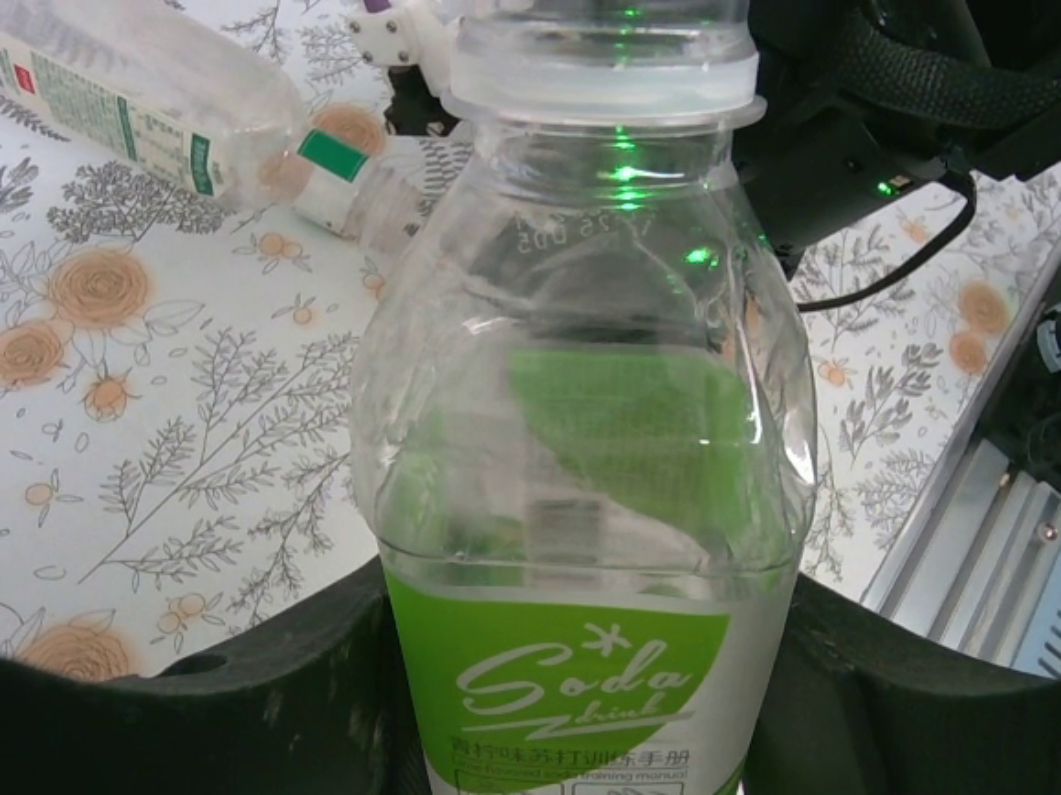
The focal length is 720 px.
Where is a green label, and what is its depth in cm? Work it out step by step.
Pixel: (323, 151)
Edge pixels: (305, 141), (360, 170)
Size in pixels = √((360 - 305)² + (170 - 141)²) = 62 px
Actual size ≈ 2.7 cm
Distance from the camera = focal length · actual size / size in pixels = 720 · 2.7 / 62 = 31.4 cm
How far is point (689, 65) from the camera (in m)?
0.07
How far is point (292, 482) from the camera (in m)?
0.32
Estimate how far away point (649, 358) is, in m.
0.08
